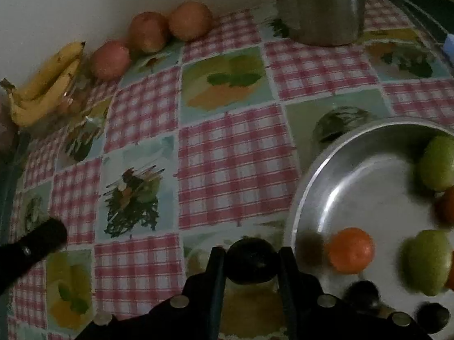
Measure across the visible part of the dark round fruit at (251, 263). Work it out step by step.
True size ≈ 2.3 cm
Edge pixels: (251, 237), (251, 285)
Size in the image = 285 - 237 = 48 px
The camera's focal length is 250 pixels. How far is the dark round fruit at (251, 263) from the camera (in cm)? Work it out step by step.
Distance = focal length · true size / size in the image = 250 · 2.3 / 48 = 12.0 cm
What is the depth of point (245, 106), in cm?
27.6
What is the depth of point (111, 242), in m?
0.256
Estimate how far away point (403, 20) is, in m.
0.281
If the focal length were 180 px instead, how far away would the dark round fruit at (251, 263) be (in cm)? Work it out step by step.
Distance = focal length · true size / size in the image = 180 · 2.3 / 48 = 8.6 cm
